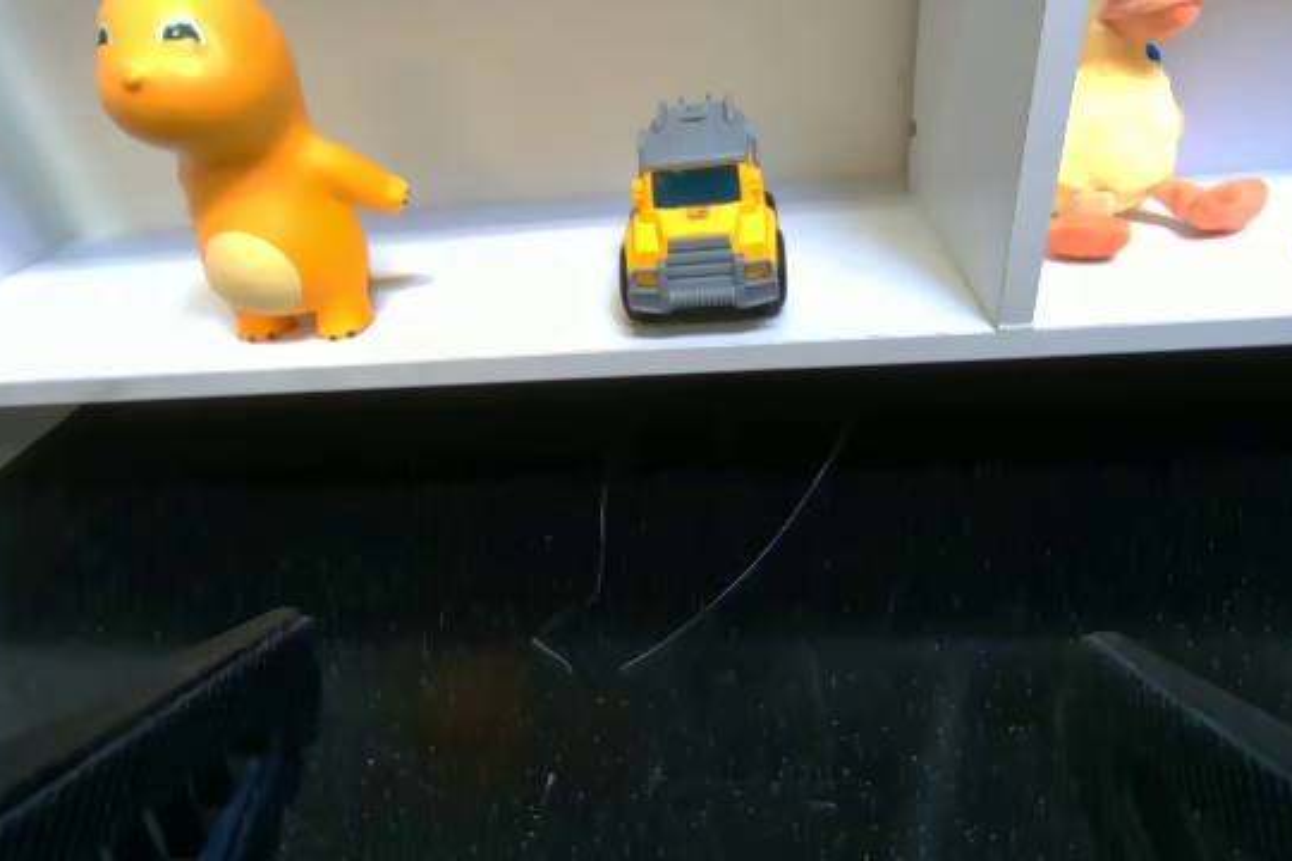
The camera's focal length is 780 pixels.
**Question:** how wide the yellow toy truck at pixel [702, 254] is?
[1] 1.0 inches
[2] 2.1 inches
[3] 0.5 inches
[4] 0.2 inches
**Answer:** [2]

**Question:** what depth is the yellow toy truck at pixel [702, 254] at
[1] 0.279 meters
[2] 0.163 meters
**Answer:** [1]

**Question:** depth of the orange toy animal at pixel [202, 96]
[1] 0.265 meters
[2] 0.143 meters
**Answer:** [1]

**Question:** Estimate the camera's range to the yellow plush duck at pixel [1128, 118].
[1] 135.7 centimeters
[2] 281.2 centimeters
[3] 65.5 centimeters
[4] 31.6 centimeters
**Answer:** [4]

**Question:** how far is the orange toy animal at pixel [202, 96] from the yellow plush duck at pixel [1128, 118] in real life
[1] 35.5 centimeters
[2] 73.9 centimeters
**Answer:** [1]

